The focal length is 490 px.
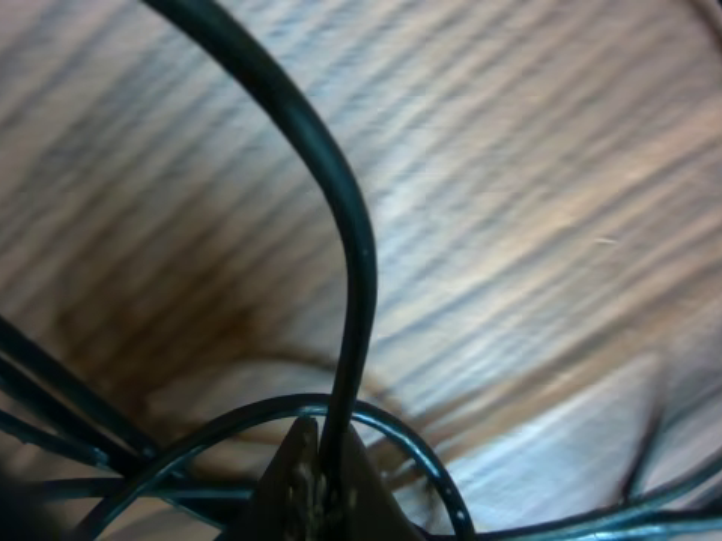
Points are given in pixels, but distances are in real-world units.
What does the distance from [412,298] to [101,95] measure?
0.088 meters

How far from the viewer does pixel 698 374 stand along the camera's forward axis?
5.65 inches

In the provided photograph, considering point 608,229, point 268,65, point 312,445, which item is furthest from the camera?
point 608,229

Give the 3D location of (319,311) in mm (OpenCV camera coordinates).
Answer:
(-11, 10, 122)

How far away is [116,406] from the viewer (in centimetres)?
11.7

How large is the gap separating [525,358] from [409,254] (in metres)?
0.043

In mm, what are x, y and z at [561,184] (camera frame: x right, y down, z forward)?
(51, -22, 129)

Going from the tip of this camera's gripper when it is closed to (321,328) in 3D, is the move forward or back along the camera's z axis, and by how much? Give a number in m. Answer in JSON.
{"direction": "forward", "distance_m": 0.028}

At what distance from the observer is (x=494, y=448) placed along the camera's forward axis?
136mm

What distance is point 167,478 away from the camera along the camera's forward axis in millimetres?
119

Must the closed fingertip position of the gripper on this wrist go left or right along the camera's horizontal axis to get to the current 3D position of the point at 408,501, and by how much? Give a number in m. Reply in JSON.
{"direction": "right", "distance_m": 0.020}

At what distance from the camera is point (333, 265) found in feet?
0.398

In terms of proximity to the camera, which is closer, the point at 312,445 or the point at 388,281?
the point at 312,445

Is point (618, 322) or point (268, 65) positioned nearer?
point (268, 65)

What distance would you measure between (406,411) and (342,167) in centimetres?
6.5

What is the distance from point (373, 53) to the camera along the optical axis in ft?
0.381

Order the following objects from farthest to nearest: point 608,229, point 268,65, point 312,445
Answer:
point 608,229 > point 268,65 > point 312,445

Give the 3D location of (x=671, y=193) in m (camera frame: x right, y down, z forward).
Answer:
(0.082, -0.021, 0.134)

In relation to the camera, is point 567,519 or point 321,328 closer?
point 321,328

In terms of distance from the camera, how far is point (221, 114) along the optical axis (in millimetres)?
112

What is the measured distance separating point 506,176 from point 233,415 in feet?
0.298

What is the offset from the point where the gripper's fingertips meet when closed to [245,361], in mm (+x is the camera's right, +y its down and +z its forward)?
(-22, -11, 26)

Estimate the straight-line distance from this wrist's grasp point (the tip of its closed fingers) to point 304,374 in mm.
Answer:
31

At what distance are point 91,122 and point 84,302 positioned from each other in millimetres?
42

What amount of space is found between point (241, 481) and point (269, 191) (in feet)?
0.246

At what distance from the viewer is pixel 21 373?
0.110 meters

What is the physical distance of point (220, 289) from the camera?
0.386 ft
